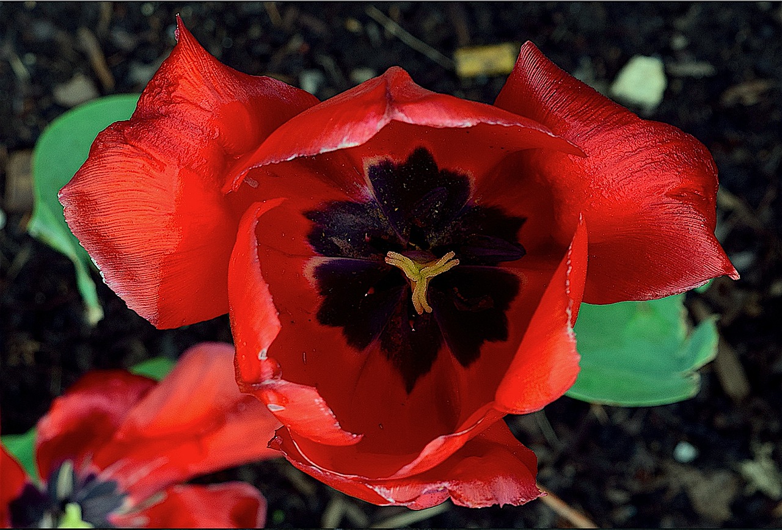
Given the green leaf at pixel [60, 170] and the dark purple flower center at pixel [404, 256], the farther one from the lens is the green leaf.
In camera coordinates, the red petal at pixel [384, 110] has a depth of 20.0 cm.
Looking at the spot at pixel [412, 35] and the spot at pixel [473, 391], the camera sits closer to the spot at pixel [473, 391].
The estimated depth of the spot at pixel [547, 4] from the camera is 36.9 cm.
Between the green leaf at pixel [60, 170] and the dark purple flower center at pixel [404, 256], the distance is 9.7 cm.
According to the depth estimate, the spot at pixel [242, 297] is 20.6 cm from the camera.
